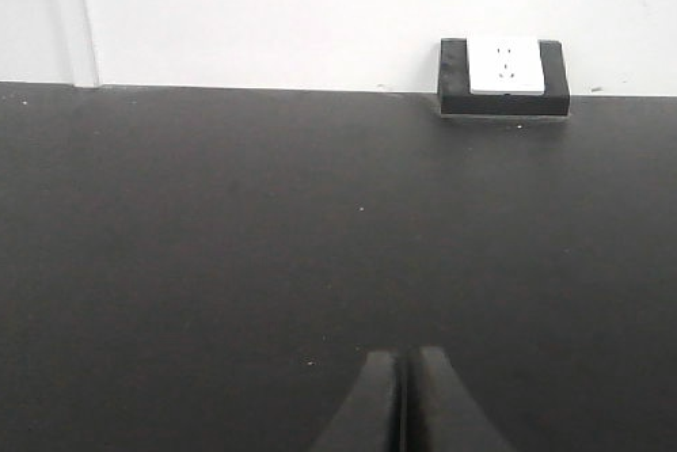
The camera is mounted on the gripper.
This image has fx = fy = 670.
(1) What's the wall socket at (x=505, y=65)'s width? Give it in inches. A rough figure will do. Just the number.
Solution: 3
